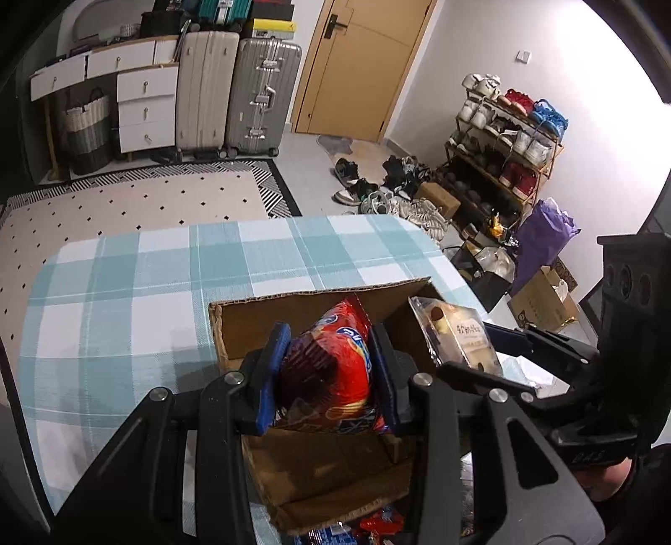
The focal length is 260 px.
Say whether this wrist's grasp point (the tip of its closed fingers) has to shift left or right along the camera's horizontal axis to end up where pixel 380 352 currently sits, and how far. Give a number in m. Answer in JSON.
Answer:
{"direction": "right", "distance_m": 0.021}

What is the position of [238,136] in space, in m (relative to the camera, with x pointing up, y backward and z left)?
(0.729, -1.294, 0.520)

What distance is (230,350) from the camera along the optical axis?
0.21 meters

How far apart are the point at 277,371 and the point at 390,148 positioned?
2560mm

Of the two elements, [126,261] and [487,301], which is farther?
[487,301]

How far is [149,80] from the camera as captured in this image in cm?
80.7

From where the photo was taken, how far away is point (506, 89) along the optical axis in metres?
1.15

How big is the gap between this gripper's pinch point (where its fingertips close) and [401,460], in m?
0.18

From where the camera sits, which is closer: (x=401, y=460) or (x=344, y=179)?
(x=401, y=460)

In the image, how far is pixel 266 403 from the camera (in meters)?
0.07

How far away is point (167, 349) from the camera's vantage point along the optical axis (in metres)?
0.21

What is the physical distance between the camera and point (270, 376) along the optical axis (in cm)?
8.6

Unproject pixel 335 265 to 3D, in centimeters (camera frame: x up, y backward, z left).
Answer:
(-0.4, -36.1, -0.9)

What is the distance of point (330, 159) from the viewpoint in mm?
1694

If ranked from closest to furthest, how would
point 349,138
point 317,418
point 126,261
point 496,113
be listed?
point 317,418 < point 126,261 < point 496,113 < point 349,138

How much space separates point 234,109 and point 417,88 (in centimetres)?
166.3

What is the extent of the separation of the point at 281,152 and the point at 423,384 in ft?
5.69

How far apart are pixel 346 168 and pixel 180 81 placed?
1071 mm

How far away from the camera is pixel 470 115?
1.20 m

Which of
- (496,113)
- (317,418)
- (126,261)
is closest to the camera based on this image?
(317,418)

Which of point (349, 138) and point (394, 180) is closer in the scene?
point (394, 180)

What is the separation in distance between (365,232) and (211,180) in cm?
104.9

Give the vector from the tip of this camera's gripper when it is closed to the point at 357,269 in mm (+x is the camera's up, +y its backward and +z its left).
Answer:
(25, -237, -41)

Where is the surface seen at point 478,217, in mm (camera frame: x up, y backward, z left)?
(270, -1337, -886)

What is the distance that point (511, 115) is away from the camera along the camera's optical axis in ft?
3.39

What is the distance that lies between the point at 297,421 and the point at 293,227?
328mm

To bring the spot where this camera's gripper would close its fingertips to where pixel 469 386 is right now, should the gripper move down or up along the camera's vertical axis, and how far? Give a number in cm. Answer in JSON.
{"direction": "down", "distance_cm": 2.5}
